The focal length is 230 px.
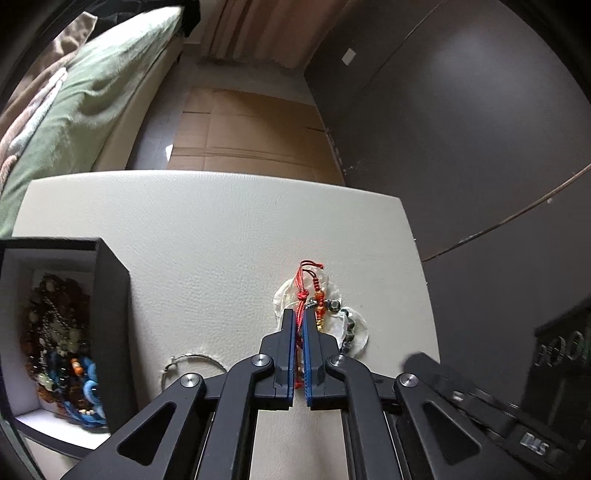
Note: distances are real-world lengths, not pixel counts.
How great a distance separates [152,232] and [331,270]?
14.7cm

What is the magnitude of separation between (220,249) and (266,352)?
96mm

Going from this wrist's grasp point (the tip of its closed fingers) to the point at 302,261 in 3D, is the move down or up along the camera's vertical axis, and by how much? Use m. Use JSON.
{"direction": "up", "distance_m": 0.030}

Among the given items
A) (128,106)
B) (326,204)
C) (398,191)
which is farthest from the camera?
(398,191)

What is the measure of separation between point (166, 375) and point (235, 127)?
0.914 m

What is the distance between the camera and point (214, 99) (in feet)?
2.632

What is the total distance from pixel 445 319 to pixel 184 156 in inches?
37.76

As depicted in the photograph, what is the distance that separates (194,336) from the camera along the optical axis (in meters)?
0.133

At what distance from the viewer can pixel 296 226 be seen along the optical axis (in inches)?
7.61

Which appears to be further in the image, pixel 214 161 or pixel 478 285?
pixel 214 161

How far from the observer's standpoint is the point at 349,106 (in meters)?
0.832

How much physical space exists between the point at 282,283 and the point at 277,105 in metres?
1.090

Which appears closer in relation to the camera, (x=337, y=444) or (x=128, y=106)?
(x=337, y=444)

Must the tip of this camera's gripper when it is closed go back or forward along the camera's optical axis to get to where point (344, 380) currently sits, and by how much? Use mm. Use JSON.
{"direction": "back", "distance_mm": 62}

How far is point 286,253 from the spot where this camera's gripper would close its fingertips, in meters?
0.063

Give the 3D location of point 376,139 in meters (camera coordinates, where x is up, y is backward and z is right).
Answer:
(0.432, -0.722, 0.291)

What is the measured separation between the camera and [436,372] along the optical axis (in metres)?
0.095

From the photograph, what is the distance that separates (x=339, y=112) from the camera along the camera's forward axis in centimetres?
90.2

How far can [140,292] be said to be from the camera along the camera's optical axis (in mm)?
126

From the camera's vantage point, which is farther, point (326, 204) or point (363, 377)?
point (326, 204)

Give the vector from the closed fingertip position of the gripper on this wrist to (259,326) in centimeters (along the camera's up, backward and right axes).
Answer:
(-1.5, -2.3, -2.6)

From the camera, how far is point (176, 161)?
0.643m

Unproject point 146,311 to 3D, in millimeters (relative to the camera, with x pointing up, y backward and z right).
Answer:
(-36, -125, -100)

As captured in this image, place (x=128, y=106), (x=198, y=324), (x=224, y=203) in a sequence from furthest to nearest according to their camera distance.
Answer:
(x=128, y=106)
(x=224, y=203)
(x=198, y=324)

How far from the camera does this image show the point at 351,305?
18.8cm

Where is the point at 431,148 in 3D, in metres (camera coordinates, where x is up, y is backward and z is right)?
(0.312, -0.523, 0.392)

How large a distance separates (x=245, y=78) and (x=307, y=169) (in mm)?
721
